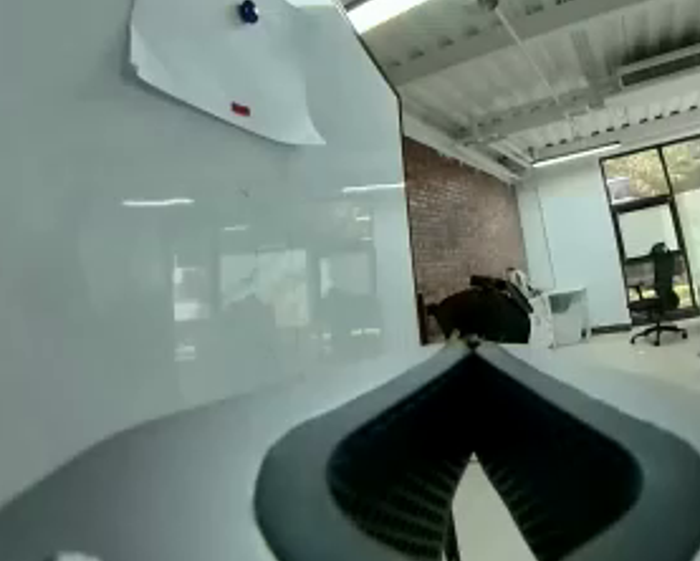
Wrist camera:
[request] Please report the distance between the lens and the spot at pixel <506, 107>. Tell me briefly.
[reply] From the viewpoint of this photo, the spot at pixel <506, 107> is 3.44 metres away.
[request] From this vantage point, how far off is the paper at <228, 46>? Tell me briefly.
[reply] Seen from the camera, the paper at <228, 46> lies at a depth of 0.35 metres.
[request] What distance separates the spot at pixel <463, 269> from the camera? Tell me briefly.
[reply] The estimated depth of the spot at pixel <463, 269> from the camera is 3.84 metres.
